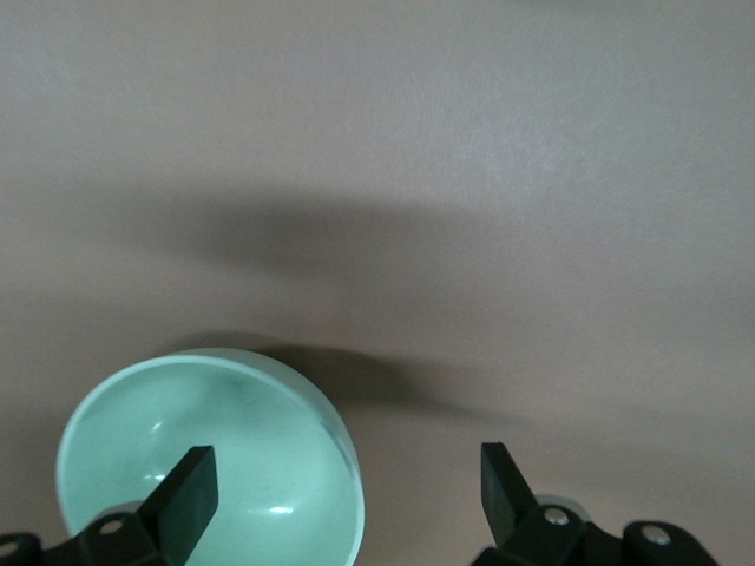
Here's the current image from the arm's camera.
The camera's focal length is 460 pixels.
What's the fingertip-to-target distance if the target is the green bowl near (262, 454)? No need to be exact.
About 99 millimetres.

